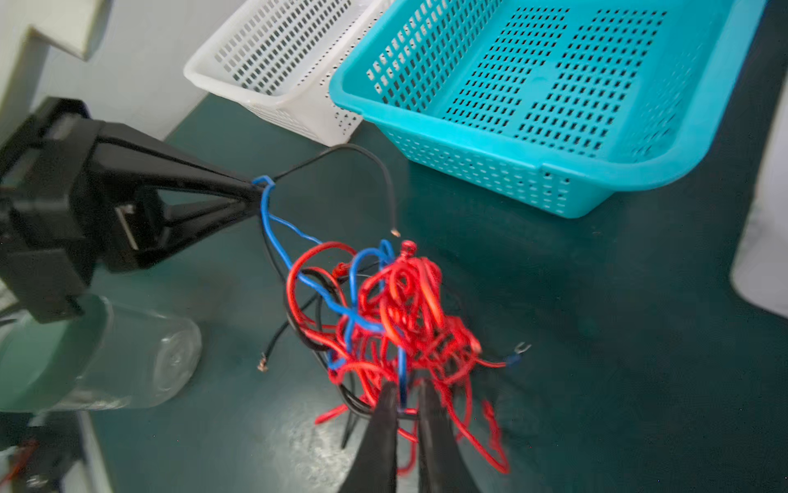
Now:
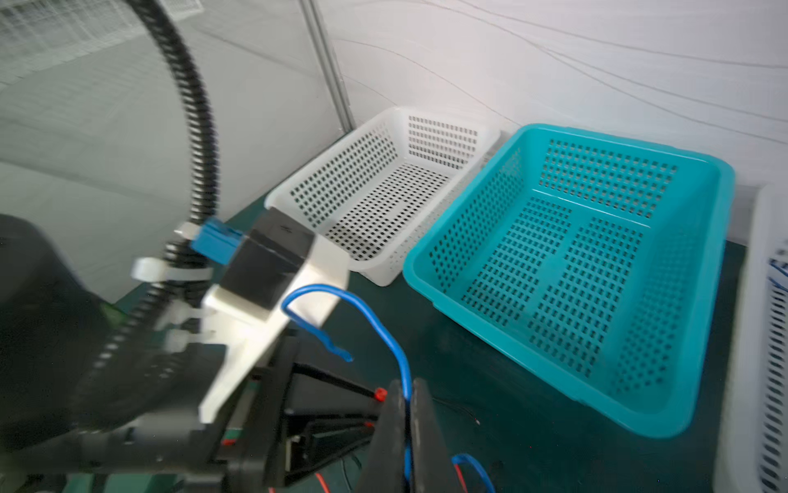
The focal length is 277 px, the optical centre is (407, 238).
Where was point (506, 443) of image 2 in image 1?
[474, 274]
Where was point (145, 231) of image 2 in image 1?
hidden
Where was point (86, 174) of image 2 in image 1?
out of view
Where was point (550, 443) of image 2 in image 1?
[526, 266]
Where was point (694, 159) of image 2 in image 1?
out of view
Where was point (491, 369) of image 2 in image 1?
[459, 206]
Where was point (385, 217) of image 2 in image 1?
hidden
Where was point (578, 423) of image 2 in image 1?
[563, 240]
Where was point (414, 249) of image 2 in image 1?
[344, 65]
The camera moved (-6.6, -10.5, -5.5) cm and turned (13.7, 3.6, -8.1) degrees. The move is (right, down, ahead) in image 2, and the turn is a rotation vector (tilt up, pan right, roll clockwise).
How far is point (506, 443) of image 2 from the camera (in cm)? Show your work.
Same point in image 1: (474, 274)
Lens distortion: small, but non-square pixels can throw off triangulation
Depth ≈ 28.5 cm
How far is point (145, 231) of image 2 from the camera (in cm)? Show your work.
Same point in image 1: hidden, so can't triangulate
Depth ≈ 54.3 cm
